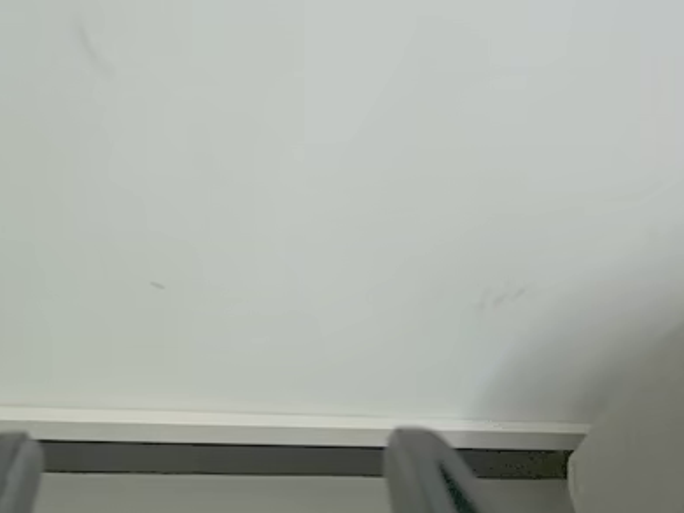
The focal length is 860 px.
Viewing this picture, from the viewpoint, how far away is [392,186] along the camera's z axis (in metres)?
0.656

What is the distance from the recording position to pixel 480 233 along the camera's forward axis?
0.705 metres

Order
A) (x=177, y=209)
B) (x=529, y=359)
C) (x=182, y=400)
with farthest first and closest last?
(x=529, y=359), (x=182, y=400), (x=177, y=209)

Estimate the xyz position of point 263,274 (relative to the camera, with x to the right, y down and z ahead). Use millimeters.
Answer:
(-61, 13, 662)

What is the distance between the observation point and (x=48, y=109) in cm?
54.2

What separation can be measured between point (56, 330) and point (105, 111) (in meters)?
0.180

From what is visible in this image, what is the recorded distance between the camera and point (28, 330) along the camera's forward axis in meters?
0.624

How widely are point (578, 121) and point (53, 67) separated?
37.7cm

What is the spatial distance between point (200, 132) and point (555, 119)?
0.852 feet

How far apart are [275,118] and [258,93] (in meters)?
0.022

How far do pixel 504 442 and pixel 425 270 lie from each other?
233mm

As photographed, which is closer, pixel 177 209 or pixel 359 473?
pixel 177 209

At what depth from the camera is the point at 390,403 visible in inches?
30.81

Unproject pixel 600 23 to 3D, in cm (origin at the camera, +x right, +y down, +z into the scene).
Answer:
(17.0, -15.3, 63.7)

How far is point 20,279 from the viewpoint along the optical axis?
0.599 metres

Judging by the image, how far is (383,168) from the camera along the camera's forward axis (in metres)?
0.645

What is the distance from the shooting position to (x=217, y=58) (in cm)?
56.3

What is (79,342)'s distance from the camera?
0.643 metres

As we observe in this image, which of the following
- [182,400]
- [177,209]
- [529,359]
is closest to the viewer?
[177,209]

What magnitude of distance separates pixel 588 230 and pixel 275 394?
28.7 cm

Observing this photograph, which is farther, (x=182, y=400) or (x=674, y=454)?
(x=182, y=400)

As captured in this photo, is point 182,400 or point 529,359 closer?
point 182,400

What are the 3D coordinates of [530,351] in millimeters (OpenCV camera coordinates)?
(166, 86, 795)
